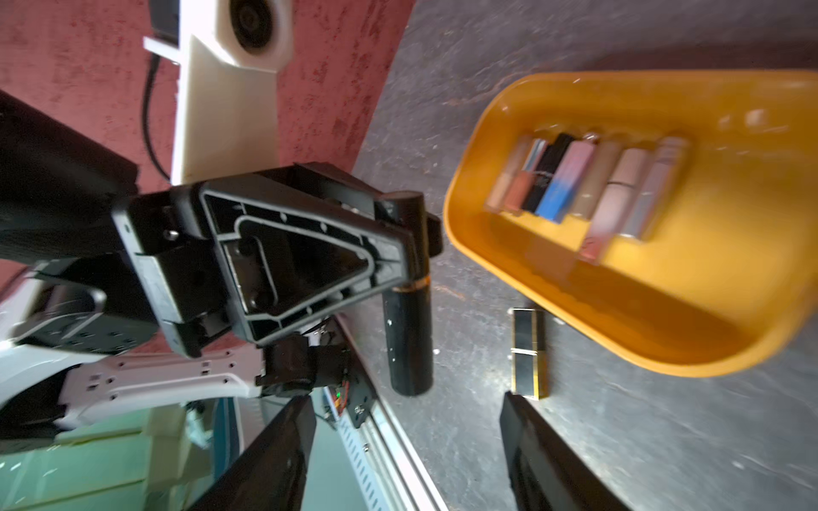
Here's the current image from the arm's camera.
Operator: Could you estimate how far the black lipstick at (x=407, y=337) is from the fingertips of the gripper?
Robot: 2.6 centimetres
